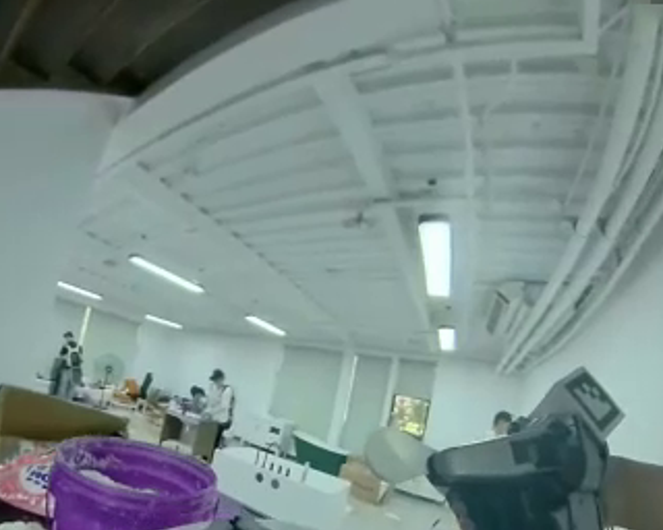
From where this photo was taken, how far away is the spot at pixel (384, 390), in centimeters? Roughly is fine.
approx. 499 cm
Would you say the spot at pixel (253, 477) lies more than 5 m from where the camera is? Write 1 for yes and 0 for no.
0
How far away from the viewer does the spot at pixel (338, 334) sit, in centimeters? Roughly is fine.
approx. 510 cm
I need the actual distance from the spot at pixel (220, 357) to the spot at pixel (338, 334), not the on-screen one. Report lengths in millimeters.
approx. 2070 mm
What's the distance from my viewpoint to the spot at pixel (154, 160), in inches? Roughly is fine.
approx. 86 in
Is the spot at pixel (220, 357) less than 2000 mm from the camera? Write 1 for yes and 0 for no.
0
